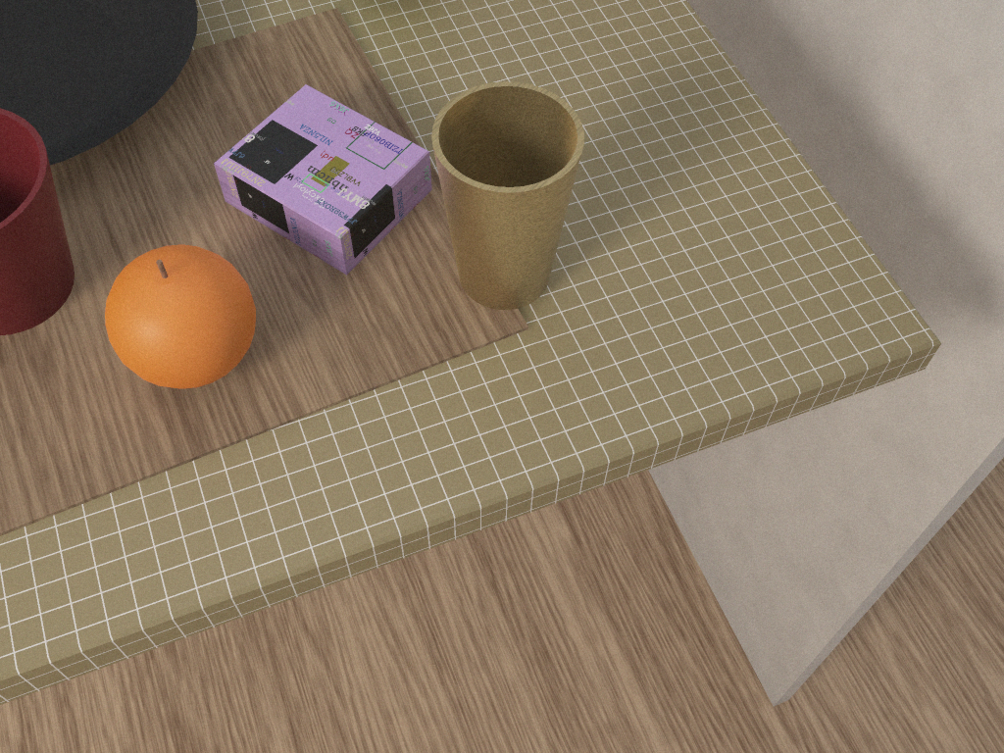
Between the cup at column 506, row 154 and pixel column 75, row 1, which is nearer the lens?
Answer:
The cup at column 506, row 154.
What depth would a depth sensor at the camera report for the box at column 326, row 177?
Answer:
53.4 cm.
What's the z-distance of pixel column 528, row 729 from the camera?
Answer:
118.7 cm.
